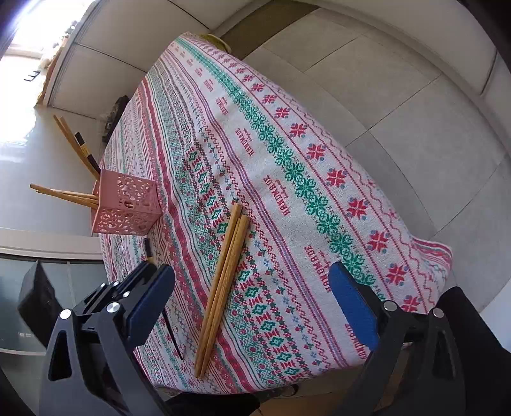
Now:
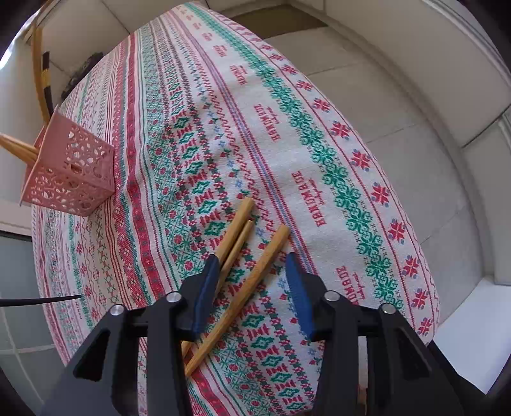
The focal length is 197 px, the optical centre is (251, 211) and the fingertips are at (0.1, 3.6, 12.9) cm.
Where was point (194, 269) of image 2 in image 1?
[213, 258]
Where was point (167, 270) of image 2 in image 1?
[198, 262]
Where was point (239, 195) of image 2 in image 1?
[232, 202]
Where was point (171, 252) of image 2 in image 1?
[199, 249]
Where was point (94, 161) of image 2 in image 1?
[141, 196]
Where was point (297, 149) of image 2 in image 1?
[266, 158]
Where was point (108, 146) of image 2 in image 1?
[150, 181]
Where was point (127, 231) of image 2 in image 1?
[172, 239]
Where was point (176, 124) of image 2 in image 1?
[189, 157]
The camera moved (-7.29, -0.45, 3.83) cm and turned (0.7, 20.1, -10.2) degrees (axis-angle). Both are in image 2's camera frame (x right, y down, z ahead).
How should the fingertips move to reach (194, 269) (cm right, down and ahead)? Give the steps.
Same point in image 1: (213, 258)
Lens distortion: small
With the camera's turn undone = (213, 258) rotated by (-0.7, -20.1, 10.2) degrees = (123, 253)
Disparity in x = 123 - 194 = -71 px
Pixels from centre = 123 - 251 = -128 px
Depth = (focal length · move right - pixels from centre · move ahead) / disparity = (197 · (-7.29) - (-128) · 3.83) / (-71) = (-1436.13 - (-490.24)) / (-71) = -945.89 / (-71) = 13.3 cm
Right of the camera ≈ -4.2 cm
Down from the camera ≈ 4.1 cm
Offset = (right, down, depth) - fingertips = (-4.2, 4.1, 13.3) - (0.1, 3.6, 12.9) = (-4.3, 0.5, 0.4) cm
Is that point where the fingertips would close? maybe
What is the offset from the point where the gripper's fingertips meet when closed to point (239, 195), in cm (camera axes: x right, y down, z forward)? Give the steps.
Same point in image 1: (232, 202)
Lens distortion: small
With the camera's turn undone = (232, 202) rotated by (-0.7, -20.1, 10.2) degrees = (159, 193)
Disparity in x = 159 - 239 = -80 px
Pixels from centre = 159 - 251 = -92 px
Depth = (focal length · move right - pixels from centre · move ahead) / disparity = (197 · (-7.29) - (-92) · 3.83) / (-80) = (-1436.13 - (-352.36)) / (-80) = -1083.77 / (-80) = 13.5 cm
Right of the camera = (x - centre x) · depth / focal length = (239 - 251) · 13.5 / 197 = -0.8 cm
Down from the camera = (y - centre y) · depth / focal length = (195 - 211) · 13.5 / 197 = -1.1 cm
Offset = (right, down, depth) - fingertips = (-0.8, -1.1, 13.5) - (0.1, 3.6, 12.9) = (-0.9, -4.7, 0.6) cm
Is that point where the fingertips would close? no
